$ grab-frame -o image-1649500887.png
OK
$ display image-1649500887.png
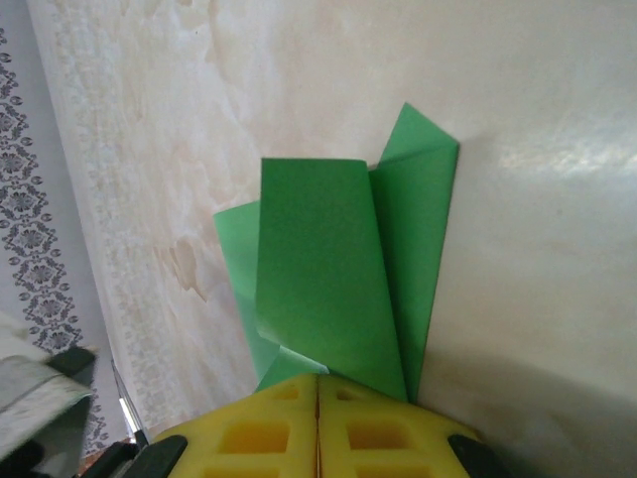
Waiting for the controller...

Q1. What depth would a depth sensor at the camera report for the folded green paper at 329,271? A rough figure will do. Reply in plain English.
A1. Along the camera's viewing axis, the folded green paper at 329,271 is 7cm out.

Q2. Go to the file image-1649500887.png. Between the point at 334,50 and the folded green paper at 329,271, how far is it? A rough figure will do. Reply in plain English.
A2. The point at 334,50 lies at a distance from the folded green paper at 329,271 of about 4cm.

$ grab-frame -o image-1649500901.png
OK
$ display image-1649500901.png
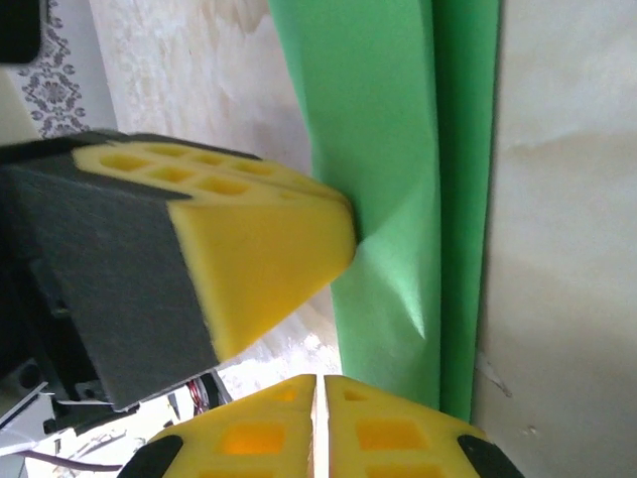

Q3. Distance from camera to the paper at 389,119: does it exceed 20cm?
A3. no

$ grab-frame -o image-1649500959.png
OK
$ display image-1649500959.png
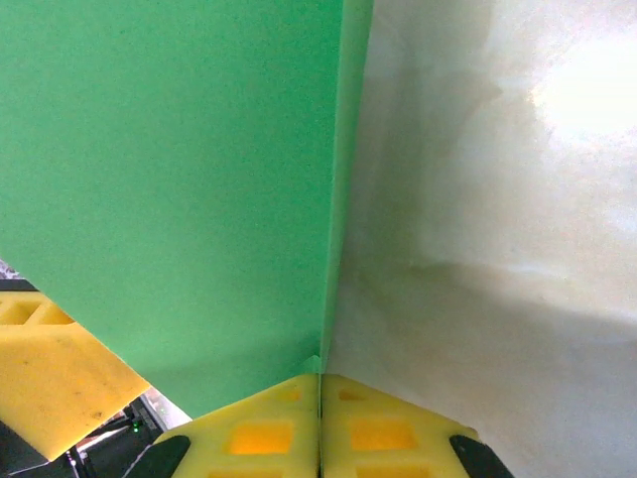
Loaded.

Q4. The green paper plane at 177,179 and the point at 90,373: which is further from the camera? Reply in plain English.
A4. Ranking the green paper plane at 177,179 and the point at 90,373 by depth, the farther comes out as the point at 90,373.

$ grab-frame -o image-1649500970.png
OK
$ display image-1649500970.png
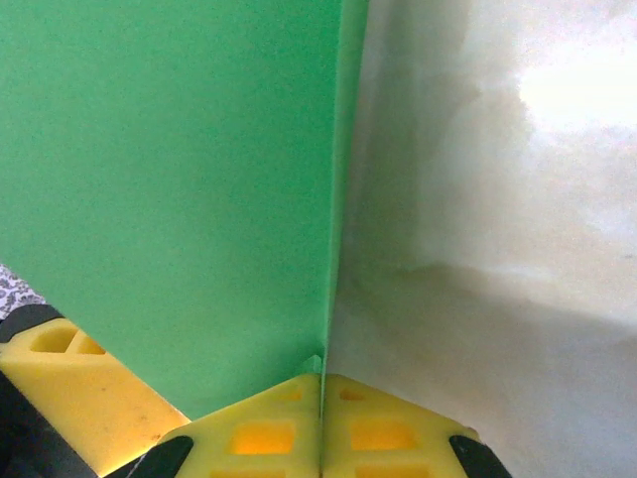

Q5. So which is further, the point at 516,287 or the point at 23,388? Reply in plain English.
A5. Between the point at 516,287 and the point at 23,388, the more distant from the lens is the point at 23,388.

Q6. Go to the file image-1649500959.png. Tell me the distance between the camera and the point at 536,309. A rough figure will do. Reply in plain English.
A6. Seen from the camera, the point at 536,309 lies at a depth of 7cm.

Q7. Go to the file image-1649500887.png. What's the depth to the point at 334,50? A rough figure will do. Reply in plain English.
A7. The camera sees the point at 334,50 at a depth of 7cm.

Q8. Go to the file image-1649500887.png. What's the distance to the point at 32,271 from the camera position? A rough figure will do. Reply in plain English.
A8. The depth of the point at 32,271 is 63cm.

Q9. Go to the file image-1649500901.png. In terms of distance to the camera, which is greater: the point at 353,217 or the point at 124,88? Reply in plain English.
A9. Comparing how far the point at 353,217 and the point at 124,88 are from the camera, the farther is the point at 124,88.

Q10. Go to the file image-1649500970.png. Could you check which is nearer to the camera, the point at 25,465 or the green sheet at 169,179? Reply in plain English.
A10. Of the point at 25,465 and the green sheet at 169,179, the shallower in depth is the green sheet at 169,179.

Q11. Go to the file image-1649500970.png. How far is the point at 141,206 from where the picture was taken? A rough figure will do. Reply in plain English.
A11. Along the camera's viewing axis, the point at 141,206 is 8cm out.

